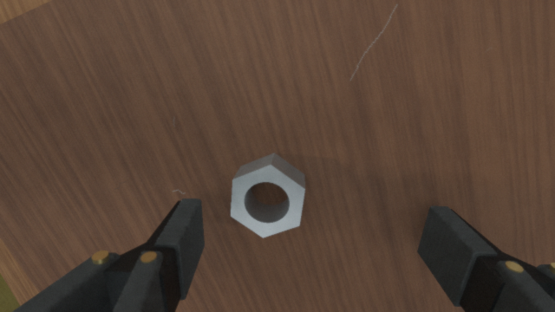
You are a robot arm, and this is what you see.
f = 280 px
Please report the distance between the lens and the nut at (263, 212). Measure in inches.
5.3

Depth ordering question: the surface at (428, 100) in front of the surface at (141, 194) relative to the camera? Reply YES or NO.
YES

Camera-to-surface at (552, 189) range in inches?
5.0

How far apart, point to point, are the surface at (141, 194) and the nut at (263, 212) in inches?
2.6

